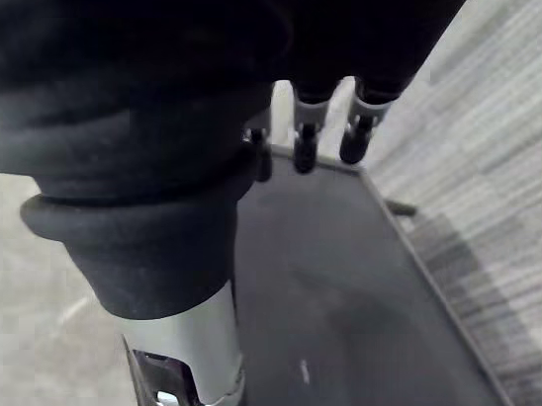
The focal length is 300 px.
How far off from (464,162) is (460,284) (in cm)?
23.9

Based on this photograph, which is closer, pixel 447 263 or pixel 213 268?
pixel 213 268

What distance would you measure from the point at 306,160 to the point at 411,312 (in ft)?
0.810

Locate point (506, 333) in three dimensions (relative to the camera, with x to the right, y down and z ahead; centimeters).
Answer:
(42.3, 23.4, 52.1)

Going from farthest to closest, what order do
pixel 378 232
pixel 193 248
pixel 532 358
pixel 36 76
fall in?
pixel 532 358
pixel 378 232
pixel 193 248
pixel 36 76

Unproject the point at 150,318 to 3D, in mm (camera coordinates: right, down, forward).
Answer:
(-28, 27, 71)

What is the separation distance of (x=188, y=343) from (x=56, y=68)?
0.066 meters

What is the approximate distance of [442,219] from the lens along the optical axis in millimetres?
602

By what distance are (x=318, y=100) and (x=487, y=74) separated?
617 mm

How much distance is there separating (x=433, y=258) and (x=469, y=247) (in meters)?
0.072

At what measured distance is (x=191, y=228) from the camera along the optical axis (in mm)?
61

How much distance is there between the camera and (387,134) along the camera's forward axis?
695 millimetres

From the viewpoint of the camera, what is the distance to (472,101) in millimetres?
561

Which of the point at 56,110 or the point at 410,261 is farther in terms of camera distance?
the point at 410,261

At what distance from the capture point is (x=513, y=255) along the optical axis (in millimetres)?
513

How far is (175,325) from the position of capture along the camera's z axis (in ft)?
0.241

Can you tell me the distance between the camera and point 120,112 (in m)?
0.047

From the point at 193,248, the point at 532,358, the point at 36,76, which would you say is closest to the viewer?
the point at 36,76

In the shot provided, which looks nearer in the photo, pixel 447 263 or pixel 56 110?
pixel 56 110

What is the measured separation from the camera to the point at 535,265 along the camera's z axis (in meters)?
0.491

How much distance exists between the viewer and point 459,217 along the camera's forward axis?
57.9cm

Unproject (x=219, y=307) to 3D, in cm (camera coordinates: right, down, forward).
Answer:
(-1.3, 2.7, 7.7)

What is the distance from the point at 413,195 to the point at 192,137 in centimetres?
67.8
